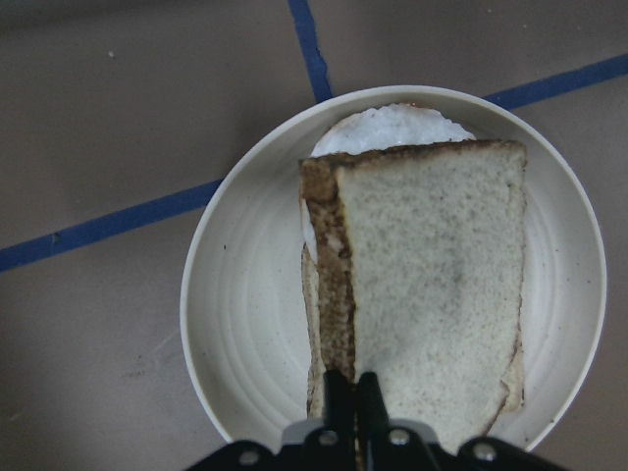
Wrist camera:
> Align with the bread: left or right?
right
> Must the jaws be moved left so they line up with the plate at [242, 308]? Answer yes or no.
Yes.
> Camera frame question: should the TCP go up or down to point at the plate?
up
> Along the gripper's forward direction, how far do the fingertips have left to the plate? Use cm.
5.8
